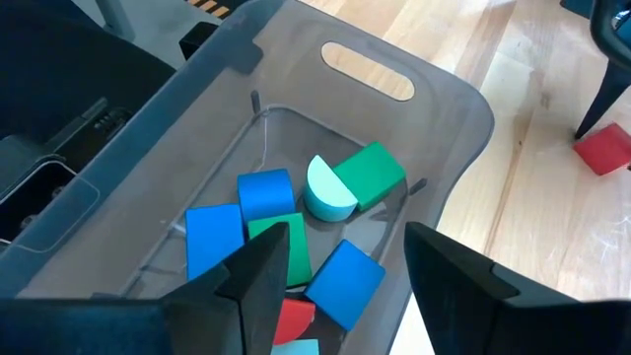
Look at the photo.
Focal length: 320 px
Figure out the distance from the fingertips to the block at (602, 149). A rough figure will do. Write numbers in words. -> Twenty-four centimetres
